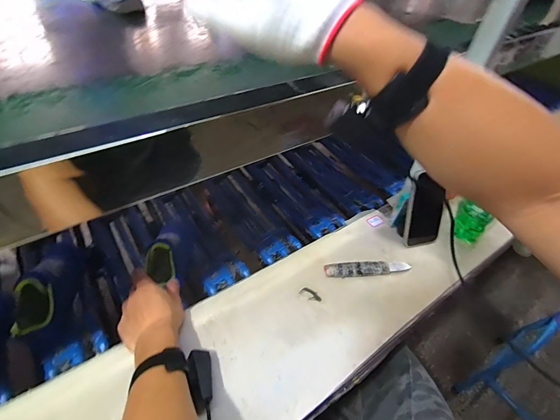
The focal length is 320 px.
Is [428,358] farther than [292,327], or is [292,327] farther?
[428,358]

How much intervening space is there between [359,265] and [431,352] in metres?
0.881

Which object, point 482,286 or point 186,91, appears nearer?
point 186,91

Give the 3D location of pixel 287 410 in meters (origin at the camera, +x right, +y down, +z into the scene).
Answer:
(0.010, 0.282, 0.455)

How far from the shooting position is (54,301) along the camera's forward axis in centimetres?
53.6

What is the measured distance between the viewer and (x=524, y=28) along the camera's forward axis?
0.685m

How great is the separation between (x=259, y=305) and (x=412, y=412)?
35.0 cm

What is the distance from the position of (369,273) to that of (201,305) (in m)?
0.307

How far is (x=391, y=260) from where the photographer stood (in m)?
0.630

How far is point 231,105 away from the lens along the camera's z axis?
40.6 cm

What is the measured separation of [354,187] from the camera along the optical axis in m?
0.858

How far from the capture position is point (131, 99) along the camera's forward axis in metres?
0.425

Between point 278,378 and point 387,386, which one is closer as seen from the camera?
point 278,378

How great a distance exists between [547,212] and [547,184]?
0.95 inches

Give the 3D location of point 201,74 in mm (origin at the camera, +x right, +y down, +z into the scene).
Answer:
(-117, -203, 476)

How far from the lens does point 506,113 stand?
0.861 feet

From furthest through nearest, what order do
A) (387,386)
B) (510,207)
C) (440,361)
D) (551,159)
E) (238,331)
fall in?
(440,361)
(387,386)
(238,331)
(510,207)
(551,159)

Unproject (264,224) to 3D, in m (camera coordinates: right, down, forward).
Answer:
(-0.038, 0.034, 0.790)

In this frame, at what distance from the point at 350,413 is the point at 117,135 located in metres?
0.822

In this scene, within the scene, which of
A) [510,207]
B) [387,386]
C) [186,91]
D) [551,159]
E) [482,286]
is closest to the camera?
[551,159]

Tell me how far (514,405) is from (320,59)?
49.29 inches

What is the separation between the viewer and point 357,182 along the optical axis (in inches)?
33.68

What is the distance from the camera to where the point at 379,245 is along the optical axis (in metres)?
0.656
